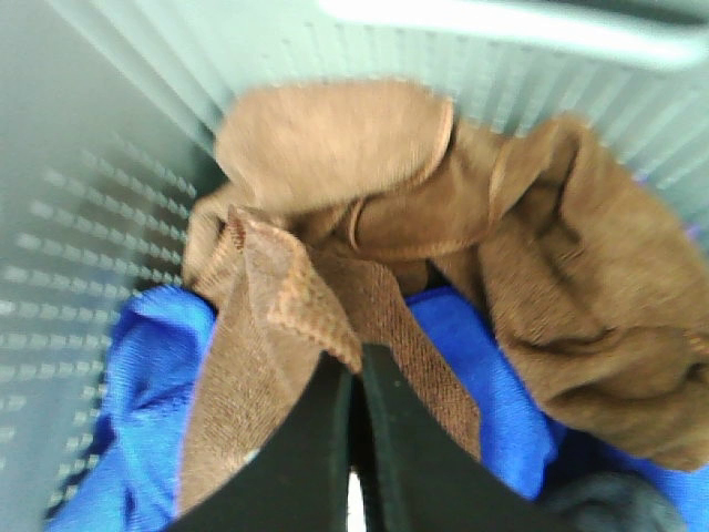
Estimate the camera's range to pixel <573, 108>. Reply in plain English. The camera sees pixel <573, 108> at a depth of 20.1 centimeters.
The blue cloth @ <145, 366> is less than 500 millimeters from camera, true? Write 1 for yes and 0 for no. 1
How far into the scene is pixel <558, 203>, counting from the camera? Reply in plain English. The range from the camera to pixel <558, 203> is 22.3 centimeters.
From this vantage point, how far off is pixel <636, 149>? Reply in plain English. Relative to the camera, pixel <636, 149> sits at a depth of 21.2 centimeters.
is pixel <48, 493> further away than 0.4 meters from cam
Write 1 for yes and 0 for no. 0
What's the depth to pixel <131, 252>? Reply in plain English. The camera is separated from pixel <131, 252> by 21.7 centimeters.
